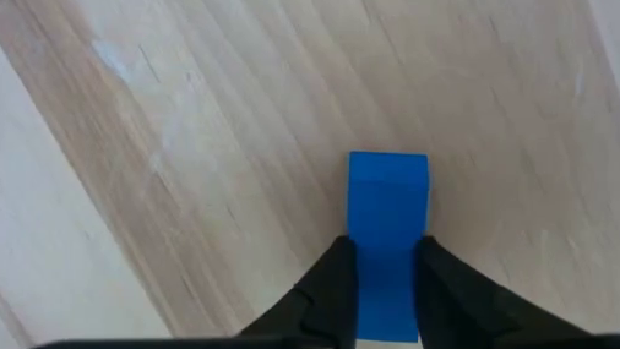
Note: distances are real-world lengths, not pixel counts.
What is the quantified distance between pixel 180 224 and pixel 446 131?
2.72 inches

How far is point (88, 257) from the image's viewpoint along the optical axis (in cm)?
10.9

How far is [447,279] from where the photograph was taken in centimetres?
7.5

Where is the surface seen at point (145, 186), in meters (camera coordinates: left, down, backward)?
(0.041, 0.003, -0.102)

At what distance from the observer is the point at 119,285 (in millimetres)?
110

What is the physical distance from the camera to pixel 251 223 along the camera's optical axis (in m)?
0.10

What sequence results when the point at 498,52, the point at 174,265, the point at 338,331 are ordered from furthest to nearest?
1. the point at 174,265
2. the point at 498,52
3. the point at 338,331

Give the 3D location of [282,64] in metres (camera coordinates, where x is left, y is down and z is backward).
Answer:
(0.006, -0.025, -0.090)

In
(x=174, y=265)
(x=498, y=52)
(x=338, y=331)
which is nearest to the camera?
(x=338, y=331)

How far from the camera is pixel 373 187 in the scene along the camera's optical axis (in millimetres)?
87

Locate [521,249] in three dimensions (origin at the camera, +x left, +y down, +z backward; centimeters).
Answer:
(-5.1, 1.8, -9.1)

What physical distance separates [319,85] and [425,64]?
0.02 m

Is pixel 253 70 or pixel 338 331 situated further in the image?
pixel 253 70

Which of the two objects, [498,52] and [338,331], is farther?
[498,52]

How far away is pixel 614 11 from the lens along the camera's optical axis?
7.7 cm

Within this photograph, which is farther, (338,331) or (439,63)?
(439,63)

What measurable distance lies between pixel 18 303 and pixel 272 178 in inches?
3.24

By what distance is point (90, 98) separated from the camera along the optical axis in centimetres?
9.9

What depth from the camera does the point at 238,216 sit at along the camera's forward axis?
3.94 inches

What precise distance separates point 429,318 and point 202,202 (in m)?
0.06

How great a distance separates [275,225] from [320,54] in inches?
1.66

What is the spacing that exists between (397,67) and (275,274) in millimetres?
59

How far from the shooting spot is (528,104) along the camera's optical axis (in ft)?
0.28
